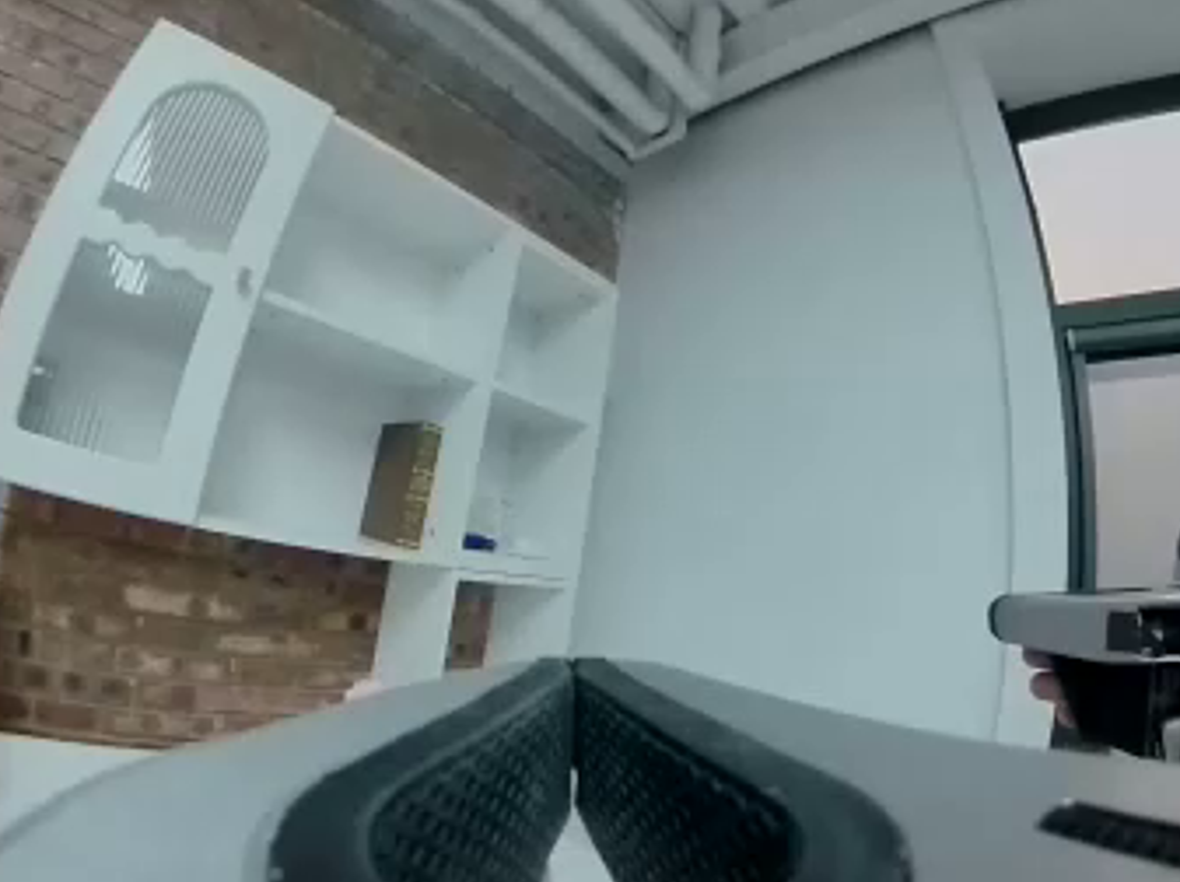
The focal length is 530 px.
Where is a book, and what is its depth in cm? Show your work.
Position in the image: (404, 463)
Edges: (389, 544), (414, 421)
Size in pixels = √((414 − 389)² + (544 − 421)²) = 126 px
Real size ≈ 22.6 cm
Distance = focal length × real size / size in pixels = 530 × 22.6 / 126 = 95.1 cm
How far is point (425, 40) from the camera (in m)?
1.257
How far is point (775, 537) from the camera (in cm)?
109.1
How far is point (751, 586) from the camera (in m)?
1.095
